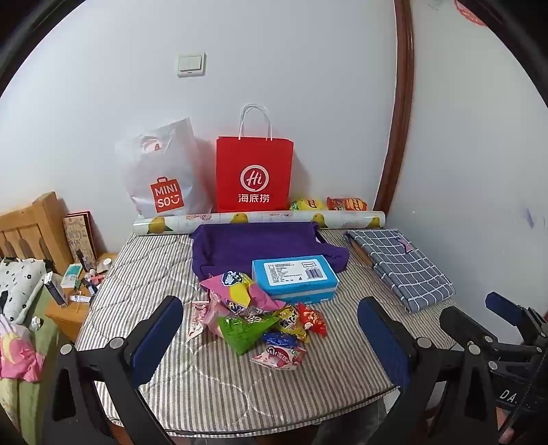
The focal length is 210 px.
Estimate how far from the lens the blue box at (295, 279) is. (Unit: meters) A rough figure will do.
0.38
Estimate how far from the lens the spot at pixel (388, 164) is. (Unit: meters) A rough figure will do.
0.76
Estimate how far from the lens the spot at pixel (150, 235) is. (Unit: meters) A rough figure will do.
0.57
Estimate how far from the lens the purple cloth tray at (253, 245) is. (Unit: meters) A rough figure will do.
0.57
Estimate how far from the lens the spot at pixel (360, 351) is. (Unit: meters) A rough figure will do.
0.31
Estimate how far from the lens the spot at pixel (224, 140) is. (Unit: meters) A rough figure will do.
0.53
